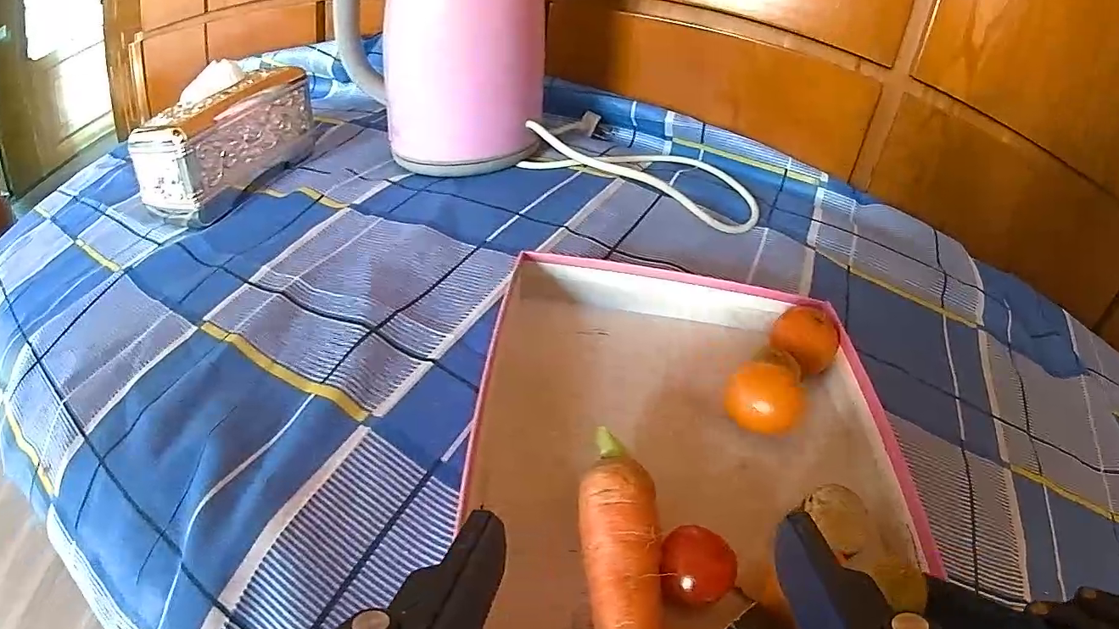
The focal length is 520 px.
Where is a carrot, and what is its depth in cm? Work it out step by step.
Pixel: (616, 500)
Edge pixels: (588, 590), (659, 579)
Apparent size = sqrt((659 - 588)^2 + (590 - 579)^2) = 72 px
Real size ≈ 2.4 cm
Depth = focal length * real size / apparent size = 520 * 2.4 / 72 = 17.3 cm
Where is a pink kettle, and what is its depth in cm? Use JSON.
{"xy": [461, 83], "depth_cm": 34.9}
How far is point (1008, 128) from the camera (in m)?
0.394
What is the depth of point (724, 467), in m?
0.235
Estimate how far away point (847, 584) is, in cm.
8.7
